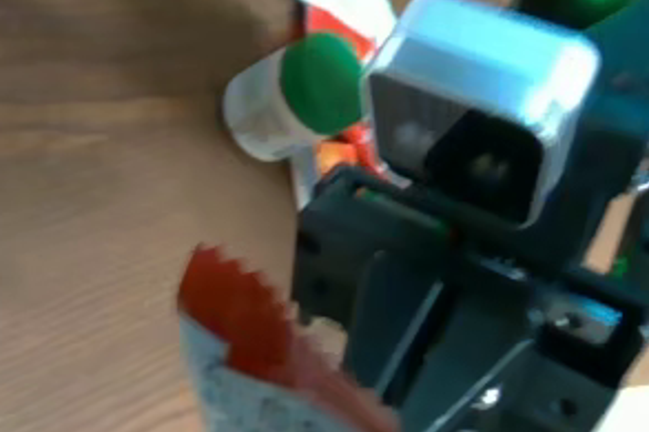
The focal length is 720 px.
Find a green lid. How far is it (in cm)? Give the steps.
Pixel: (317, 58)
Endpoints: (317, 33), (323, 133)
Apparent size = √((323 − 317)² + (133 − 33)²) = 100 px
Actual size ≈ 6.6 cm
Distance from the camera = focal length × actual size ÷ apparent size = 720 × 6.6 ÷ 100 = 47.5 cm
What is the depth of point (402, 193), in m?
0.204
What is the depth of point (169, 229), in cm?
46.1
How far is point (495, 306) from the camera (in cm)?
18.3
